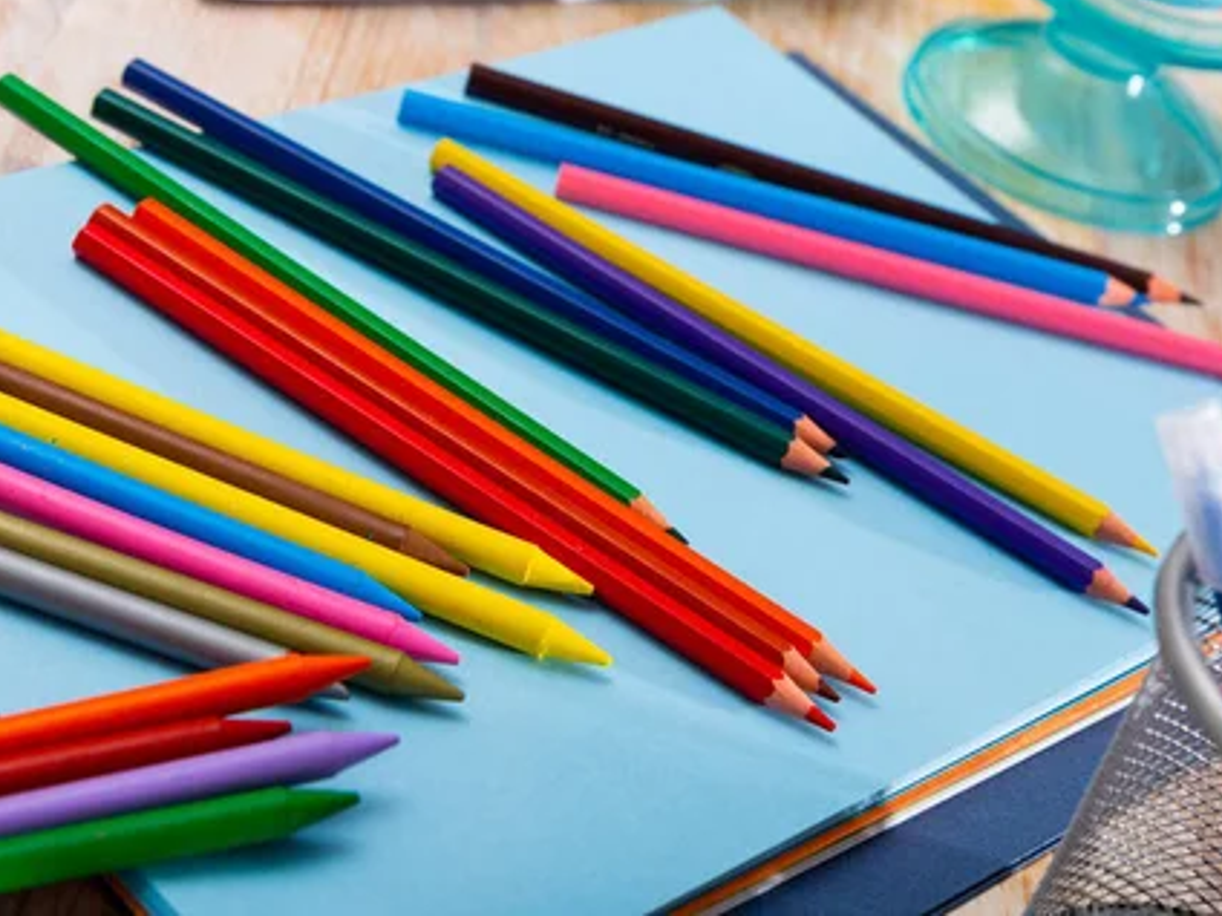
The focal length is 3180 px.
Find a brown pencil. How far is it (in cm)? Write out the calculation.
Position in the image: (782, 174)
Edges: (471, 82), (1197, 301)
Span in pixels = √((1197 - 471)² + (301 - 82)²) = 758 px
True span ≈ 15.4 cm
Depth = focal length × true span / span in pixels = 3180 × 15.4 / 758 = 64.6 cm
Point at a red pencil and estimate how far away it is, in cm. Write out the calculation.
Position in the image: (439, 468)
Edges: (82, 231), (831, 727)
Span in pixels = √((831 - 82)² + (727 - 231)²) = 898 px
True span ≈ 15.2 cm
Depth = focal length × true span / span in pixels = 3180 × 15.2 / 898 = 53.8 cm
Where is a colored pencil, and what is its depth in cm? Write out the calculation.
Position in the image: (436, 421)
Edges: (96, 214), (845, 675)
Span in pixels = √((845 - 96)² + (675 - 214)²) = 880 px
True span ≈ 15.2 cm
Depth = focal length × true span / span in pixels = 3180 × 15.2 / 880 = 54.9 cm
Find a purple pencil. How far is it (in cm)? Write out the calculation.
Position in the image: (796, 393)
Edges: (433, 180), (1142, 612)
Span in pixels = √((1142 - 433)² + (612 - 180)²) = 830 px
True span ≈ 15.1 cm
Depth = focal length × true span / span in pixels = 3180 × 15.1 / 830 = 57.9 cm
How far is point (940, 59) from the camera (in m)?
0.739
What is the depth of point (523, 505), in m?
0.533
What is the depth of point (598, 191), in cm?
62.6
